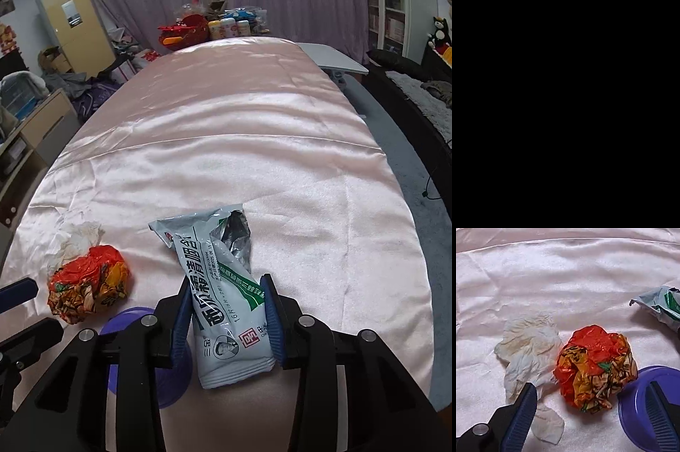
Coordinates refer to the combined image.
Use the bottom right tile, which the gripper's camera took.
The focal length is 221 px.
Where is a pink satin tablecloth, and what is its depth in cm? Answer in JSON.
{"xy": [539, 261], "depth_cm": 23.6}
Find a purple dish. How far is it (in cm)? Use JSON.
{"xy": [678, 386], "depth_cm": 16.5}
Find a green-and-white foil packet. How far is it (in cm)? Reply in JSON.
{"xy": [668, 307], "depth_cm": 19.6}
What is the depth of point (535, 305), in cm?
20.3
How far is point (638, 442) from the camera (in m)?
0.147
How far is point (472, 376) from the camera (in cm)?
15.5
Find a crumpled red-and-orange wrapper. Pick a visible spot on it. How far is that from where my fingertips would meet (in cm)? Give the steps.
Where the fingertips would meet: at (592, 388), depth ≈ 13.1 cm
Crumpled red-and-orange wrapper: at (596, 369), depth ≈ 13.0 cm
Forward = object depth - fingertip depth = 13.0 - 13.1 = -0.1 cm
Right of the fingertips ≈ 0.2 cm
Down from the fingertips ≈ -1.2 cm
Total distance = √(forward² + right² + down²) = √((-0.1)² + 0.2² + (-1.2)²) = 1.2 cm
